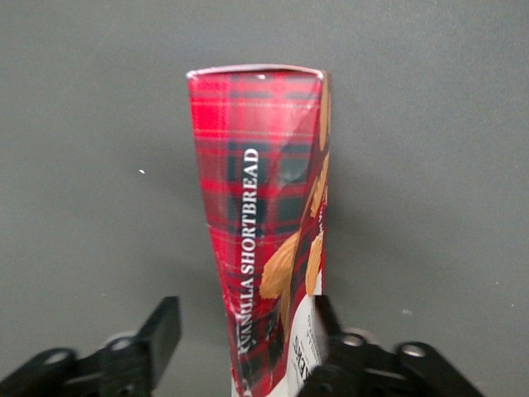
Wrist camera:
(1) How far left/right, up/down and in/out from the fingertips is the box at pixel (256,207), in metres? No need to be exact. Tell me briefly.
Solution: That's 0.01 meters right, 0.06 meters up and 0.05 meters back.
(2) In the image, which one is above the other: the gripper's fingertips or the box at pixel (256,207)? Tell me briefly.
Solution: In the image, the box at pixel (256,207) is above the gripper's fingertips.
